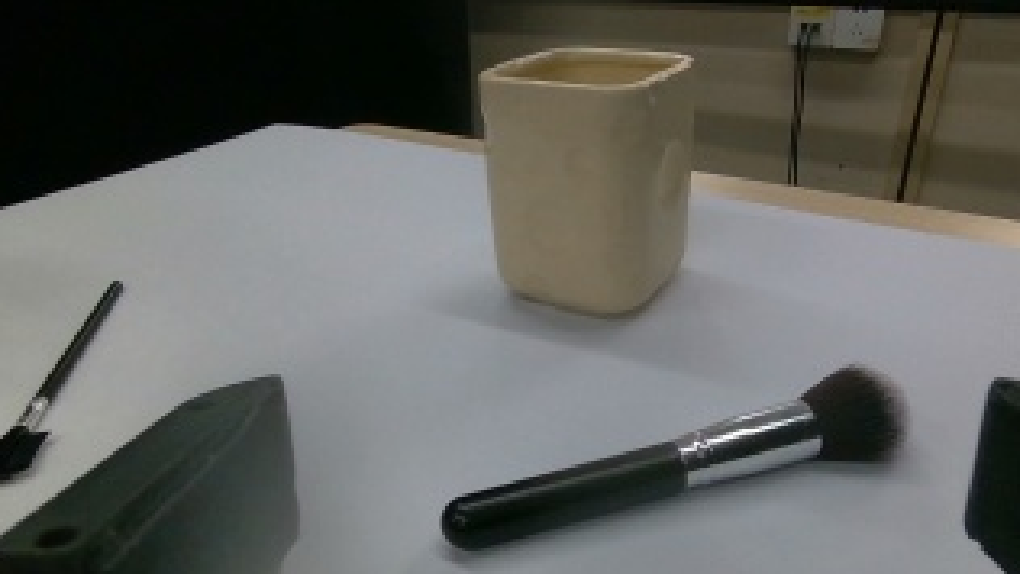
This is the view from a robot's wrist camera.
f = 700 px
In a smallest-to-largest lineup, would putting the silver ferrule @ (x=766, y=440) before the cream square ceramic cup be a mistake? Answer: No
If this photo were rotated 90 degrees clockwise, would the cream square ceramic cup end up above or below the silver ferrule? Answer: Above
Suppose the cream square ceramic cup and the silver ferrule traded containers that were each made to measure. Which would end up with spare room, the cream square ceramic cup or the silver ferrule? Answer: The silver ferrule
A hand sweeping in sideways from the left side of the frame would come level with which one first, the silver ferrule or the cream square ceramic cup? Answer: The cream square ceramic cup
